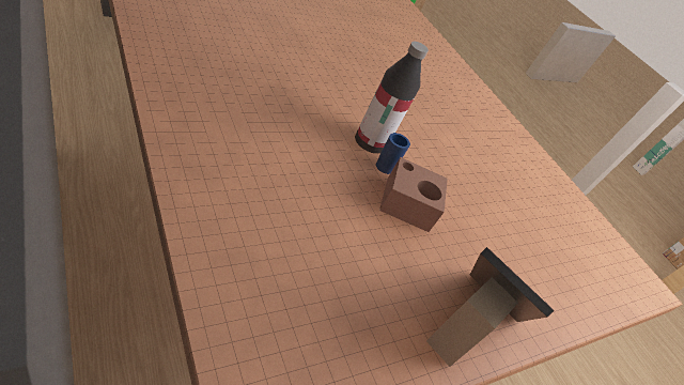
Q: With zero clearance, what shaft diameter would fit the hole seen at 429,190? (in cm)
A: 4.4
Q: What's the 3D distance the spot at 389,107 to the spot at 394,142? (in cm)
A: 6.6
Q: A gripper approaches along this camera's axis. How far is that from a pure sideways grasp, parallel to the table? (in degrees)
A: 42
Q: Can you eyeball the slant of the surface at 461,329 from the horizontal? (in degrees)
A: 90
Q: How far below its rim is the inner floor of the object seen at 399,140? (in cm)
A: 6.1
